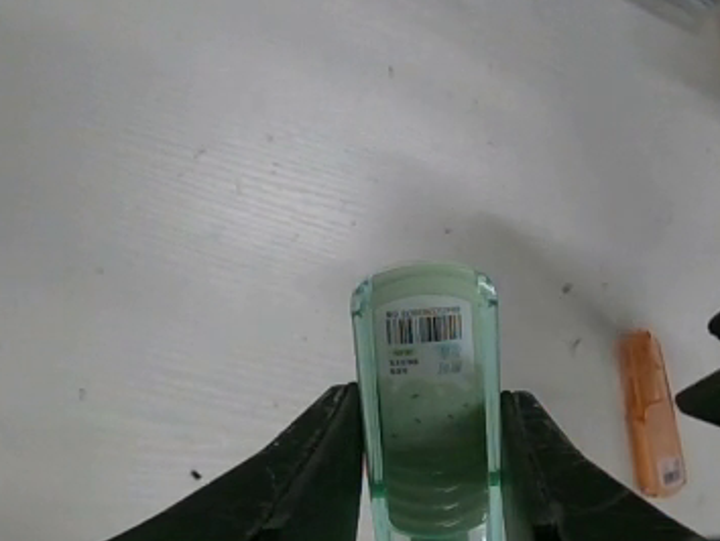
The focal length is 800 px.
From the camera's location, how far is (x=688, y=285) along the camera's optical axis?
0.41 metres

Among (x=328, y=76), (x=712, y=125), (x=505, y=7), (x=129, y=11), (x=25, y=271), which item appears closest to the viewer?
(x=25, y=271)

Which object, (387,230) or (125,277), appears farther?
(387,230)

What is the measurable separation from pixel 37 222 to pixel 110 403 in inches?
2.68

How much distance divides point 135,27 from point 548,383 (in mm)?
231

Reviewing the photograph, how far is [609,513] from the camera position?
8.2cm

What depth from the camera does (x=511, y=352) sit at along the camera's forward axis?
1.190ft

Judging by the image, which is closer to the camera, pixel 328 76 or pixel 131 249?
pixel 131 249

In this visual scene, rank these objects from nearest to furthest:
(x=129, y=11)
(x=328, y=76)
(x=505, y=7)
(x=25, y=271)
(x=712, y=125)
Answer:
(x=25, y=271), (x=129, y=11), (x=328, y=76), (x=505, y=7), (x=712, y=125)

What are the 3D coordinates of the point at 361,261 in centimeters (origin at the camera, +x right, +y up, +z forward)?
(0.1, 0.4, 33.8)

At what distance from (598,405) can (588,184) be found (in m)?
0.11

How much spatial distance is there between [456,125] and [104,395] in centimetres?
18.7

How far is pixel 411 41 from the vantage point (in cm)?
35.6

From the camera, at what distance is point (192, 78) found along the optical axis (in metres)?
0.32

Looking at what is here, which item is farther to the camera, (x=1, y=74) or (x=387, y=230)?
(x=387, y=230)

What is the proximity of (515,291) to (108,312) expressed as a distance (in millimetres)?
176

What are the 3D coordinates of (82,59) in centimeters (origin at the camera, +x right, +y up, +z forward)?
(-9.8, 7.5, 30.3)

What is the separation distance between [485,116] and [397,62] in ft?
0.16

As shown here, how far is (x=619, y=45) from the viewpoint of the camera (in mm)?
404

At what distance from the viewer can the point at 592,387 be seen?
380mm

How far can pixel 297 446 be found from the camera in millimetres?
111

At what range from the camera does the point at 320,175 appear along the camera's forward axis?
0.34 m

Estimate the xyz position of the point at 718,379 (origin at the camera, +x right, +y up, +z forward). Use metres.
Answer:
(0.148, -0.045, 0.312)
